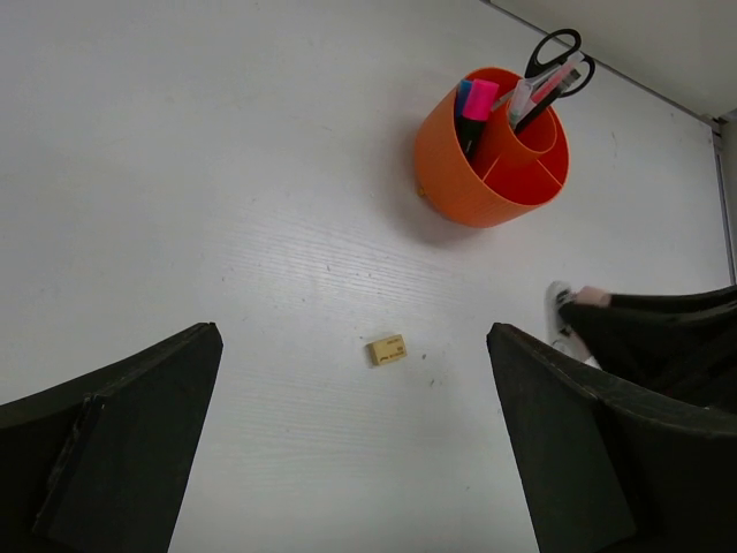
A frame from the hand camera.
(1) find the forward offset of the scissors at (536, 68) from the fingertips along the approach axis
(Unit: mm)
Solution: ~378mm
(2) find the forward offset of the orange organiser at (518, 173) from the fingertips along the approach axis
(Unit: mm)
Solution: ~293mm
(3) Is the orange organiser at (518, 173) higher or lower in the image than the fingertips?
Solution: higher
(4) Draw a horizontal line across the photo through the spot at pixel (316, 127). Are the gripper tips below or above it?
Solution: below
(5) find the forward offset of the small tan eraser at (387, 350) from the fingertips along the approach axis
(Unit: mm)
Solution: ~136mm
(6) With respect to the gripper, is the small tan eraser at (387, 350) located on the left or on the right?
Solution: right
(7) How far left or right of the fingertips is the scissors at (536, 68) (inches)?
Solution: right 6.9in
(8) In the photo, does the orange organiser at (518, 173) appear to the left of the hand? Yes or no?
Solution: no
